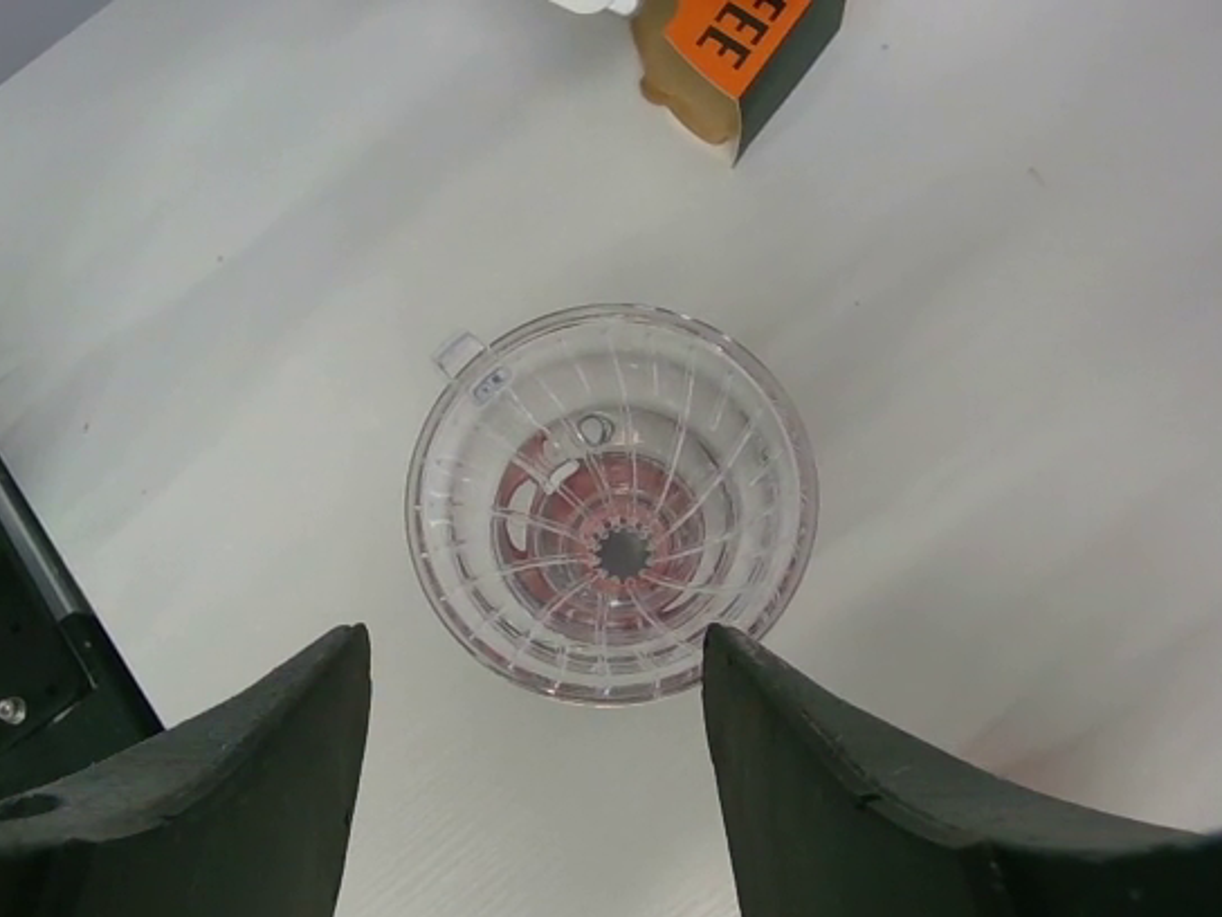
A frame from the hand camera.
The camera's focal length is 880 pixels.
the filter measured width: 105 mm
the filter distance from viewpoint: 286 mm
